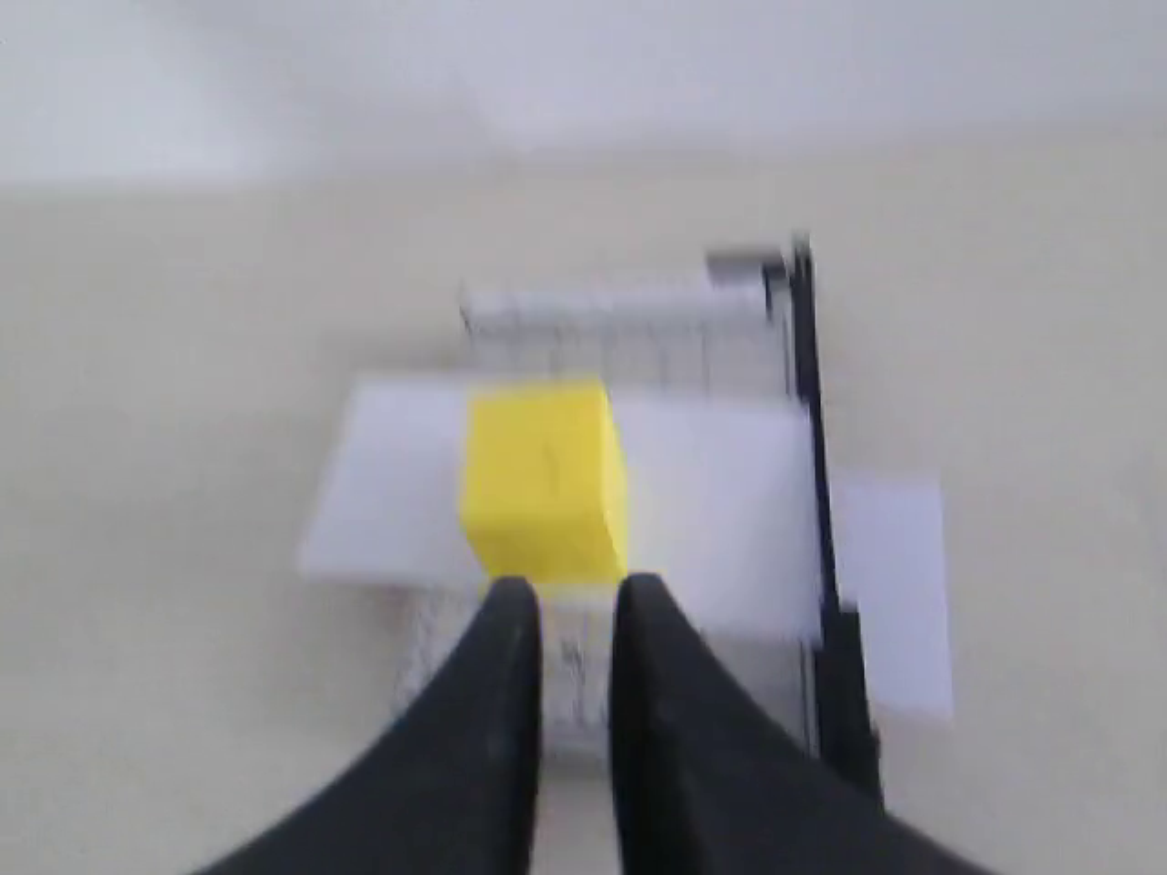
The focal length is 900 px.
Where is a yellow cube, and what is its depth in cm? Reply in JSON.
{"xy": [544, 487], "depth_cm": 36.3}
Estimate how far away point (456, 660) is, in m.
0.092
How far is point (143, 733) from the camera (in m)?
0.445
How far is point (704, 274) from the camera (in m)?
0.472
